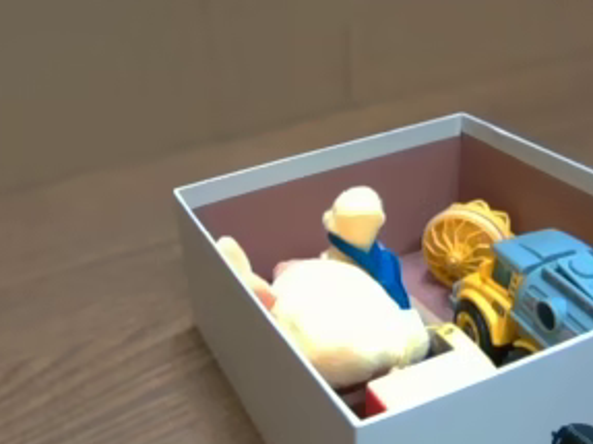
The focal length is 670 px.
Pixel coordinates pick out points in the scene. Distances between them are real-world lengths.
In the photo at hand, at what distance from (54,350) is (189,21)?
1.077ft

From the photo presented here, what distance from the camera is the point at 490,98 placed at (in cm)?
69.7

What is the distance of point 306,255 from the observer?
413mm

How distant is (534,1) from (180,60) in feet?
1.317

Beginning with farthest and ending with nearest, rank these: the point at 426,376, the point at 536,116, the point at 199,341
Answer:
the point at 536,116 → the point at 199,341 → the point at 426,376

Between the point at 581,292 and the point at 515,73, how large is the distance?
515 millimetres

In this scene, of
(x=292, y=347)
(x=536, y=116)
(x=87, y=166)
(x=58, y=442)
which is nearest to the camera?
(x=292, y=347)

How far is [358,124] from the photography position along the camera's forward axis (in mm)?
662

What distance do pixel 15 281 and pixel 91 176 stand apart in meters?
0.166

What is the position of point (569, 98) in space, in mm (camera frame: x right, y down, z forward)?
(263, -121, 682)

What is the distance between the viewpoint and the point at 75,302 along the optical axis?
1.408 ft

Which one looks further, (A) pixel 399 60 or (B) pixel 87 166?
(A) pixel 399 60

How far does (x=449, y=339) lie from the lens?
31.1 centimetres

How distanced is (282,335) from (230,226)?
140 millimetres

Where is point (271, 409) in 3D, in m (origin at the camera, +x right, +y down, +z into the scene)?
(-0.012, 0.081, 0.292)

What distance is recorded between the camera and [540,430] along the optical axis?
25.4cm

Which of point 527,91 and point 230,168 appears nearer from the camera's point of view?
point 230,168

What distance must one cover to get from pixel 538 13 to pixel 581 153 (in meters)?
0.254

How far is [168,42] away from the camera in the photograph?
588 mm

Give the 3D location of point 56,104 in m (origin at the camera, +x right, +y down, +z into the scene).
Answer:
(-0.210, -0.103, 0.568)

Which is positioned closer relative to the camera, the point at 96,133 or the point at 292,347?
the point at 292,347

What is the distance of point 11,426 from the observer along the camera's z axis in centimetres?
33.5

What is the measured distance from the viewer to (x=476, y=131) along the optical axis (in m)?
0.414
